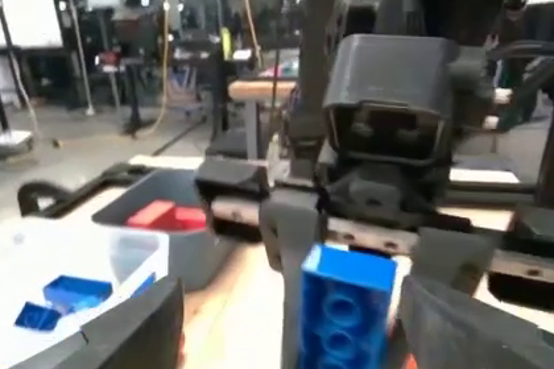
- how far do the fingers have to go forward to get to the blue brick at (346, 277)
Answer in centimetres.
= 2.9
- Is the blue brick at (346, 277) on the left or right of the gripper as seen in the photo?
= right
